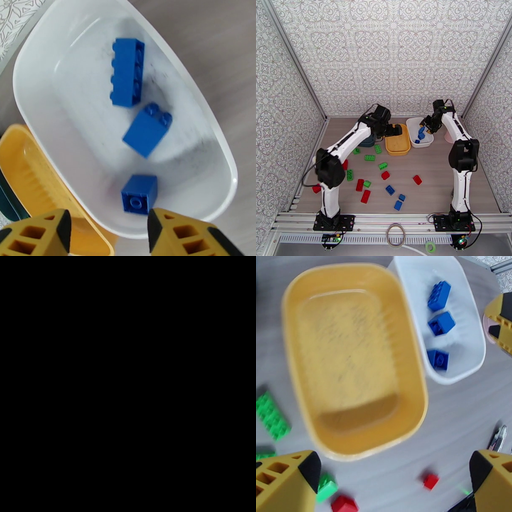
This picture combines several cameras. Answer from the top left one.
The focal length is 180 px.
Query: Find the depth of the white tub seen at 71,139.
Options: 21.7 cm | 6.9 cm | 14.8 cm | 10.1 cm
Result: 21.7 cm
Query: what's the side-to-side gap from the fingers to the white tub seen at 71,139
Options: left: 5.2 cm | right: 5.2 cm
Result: left: 5.2 cm
